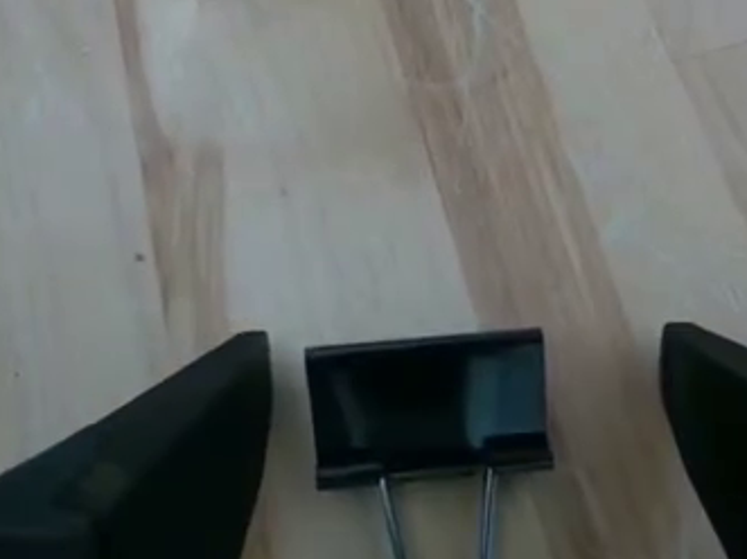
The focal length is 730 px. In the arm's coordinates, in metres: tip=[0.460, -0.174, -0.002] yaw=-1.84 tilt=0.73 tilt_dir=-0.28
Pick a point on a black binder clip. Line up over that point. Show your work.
Black binder clip: pixel (427, 404)
Going straight down, the gripper lands at: (459, 350)
Gap right in the image ≈ -0.005 m
Gap up in the image ≈ -0.008 m
Image right, in the arm's axes = (cos(yaw), sin(yaw)) = (cos(-1.84), sin(-1.84)) = (-0.266, -0.964)
Image up, in the arm's axes = (-sin(yaw), cos(yaw)) = (0.964, -0.266)
Move = gap right · image right + gap up · image up = -0.005 · (-0.266, -0.964) + (-0.008) · (0.964, -0.266) = (-0.006, 0.007) m
Goal = tip + move = (0.460, -0.174) + (-0.006, 0.007) = (0.454, -0.167) m
Length of the move = √((-0.006)² + 0.007²) = 0.009 m
Lined up to begin with (within 0.02 m)? 0.009 < 0.02, so yes
